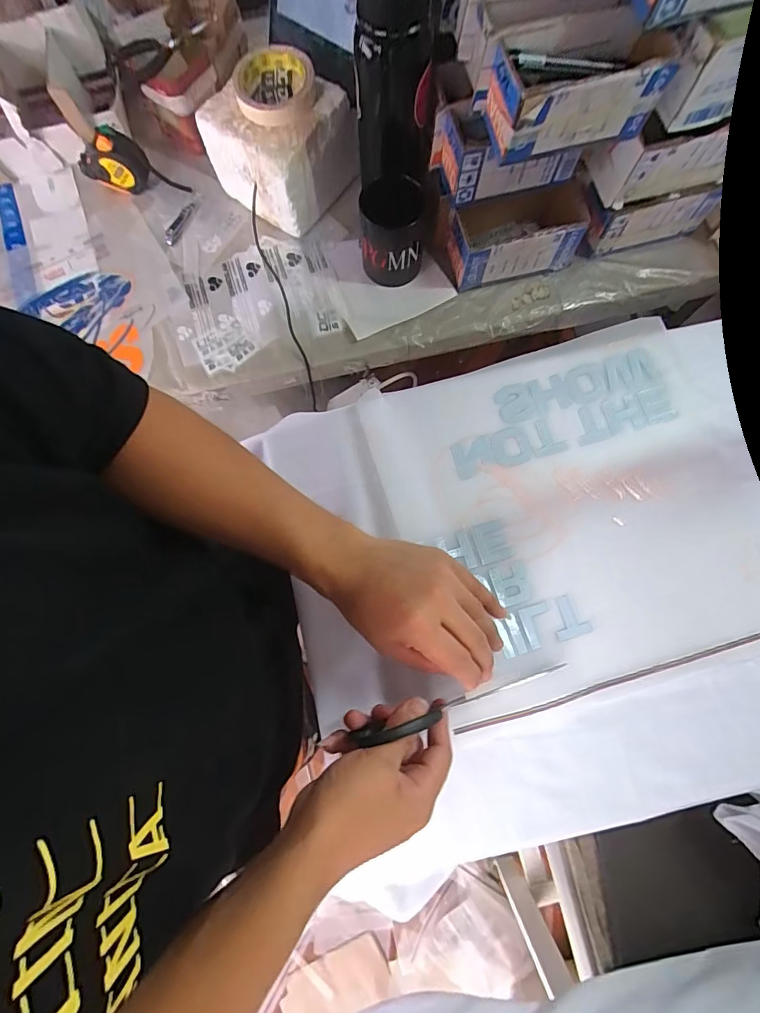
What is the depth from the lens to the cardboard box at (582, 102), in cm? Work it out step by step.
Edges: (485, 102), (655, 108)
True size parallel to the image plane ≈ 16.4 cm
Size in pixels = sqrt((655 - 485)^2 + (108 - 102)^2) = 170 px
Focal length ≈ 450 px
Distance = focal length * true size / size in pixels = 450 * 16.4 / 170 = 43.4 cm
